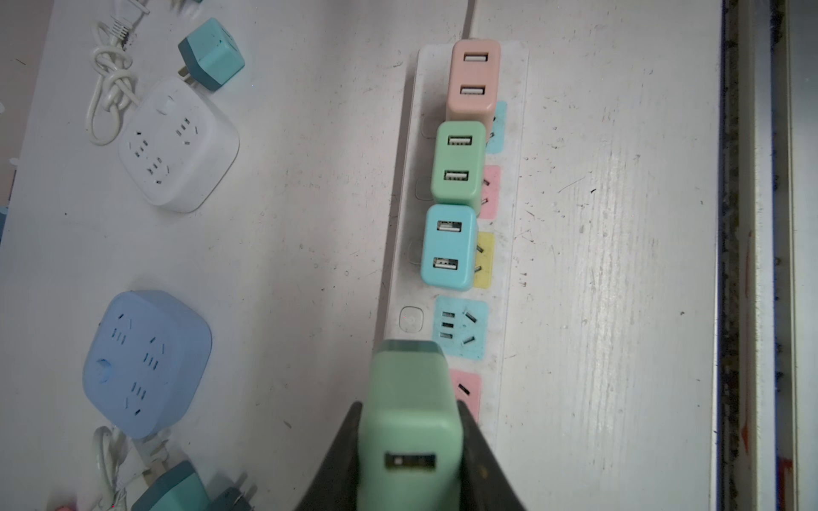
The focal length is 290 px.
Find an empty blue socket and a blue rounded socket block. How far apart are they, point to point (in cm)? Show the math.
Empty blue socket: pixel (461, 326), depth ≈ 18.4 cm
Blue rounded socket block: pixel (145, 363), depth ≈ 23.8 cm
Offset in the image plane ≈ 25.5 cm
Depth offset = 23.8 − 18.4 = 5.4 cm
Total distance = √(offset in the image plane² + depth offset²) = √(25.5² + 5.4²) = 26.1 cm
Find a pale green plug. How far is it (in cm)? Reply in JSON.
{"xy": [407, 399], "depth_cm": 7.6}
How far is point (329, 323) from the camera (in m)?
0.237
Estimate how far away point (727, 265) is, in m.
0.184
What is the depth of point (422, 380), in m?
0.083
